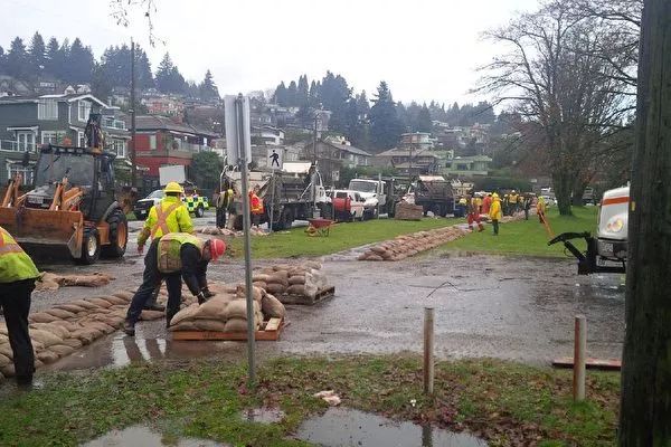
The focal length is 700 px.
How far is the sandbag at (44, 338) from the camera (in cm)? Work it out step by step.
Opposite edges: (30, 328), (61, 343)
Actual size: about 36.9 cm
Size in pixels = sqrt((61 - 30)^2 + (343 - 328)^2) = 34 px
Distance = focal length * actual size / size in pixels = 700 * 36.9 / 34 = 759.7 cm
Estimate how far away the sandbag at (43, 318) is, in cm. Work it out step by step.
Opposite edges: (29, 318), (58, 318)
Actual size: about 34.2 cm
Size in pixels = 58 - 29 = 29 px
Distance = focal length * actual size / size in pixels = 700 * 34.2 / 29 = 825.5 cm
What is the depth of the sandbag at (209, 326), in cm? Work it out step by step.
Opposite edges: (194, 324), (224, 325)
Actual size: about 35.6 cm
Size in pixels = sqrt((224 - 194)^2 + (325 - 324)^2) = 30 px
Distance = focal length * actual size / size in pixels = 700 * 35.6 / 30 = 830.7 cm
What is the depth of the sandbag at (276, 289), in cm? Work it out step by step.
Opposite edges: (266, 288), (286, 289)
Actual size: about 31.7 cm
Size in pixels = sqrt((286 - 266)^2 + (289 - 288)^2) = 20 px
Distance = focal length * actual size / size in pixels = 700 * 31.7 / 20 = 1109.5 cm
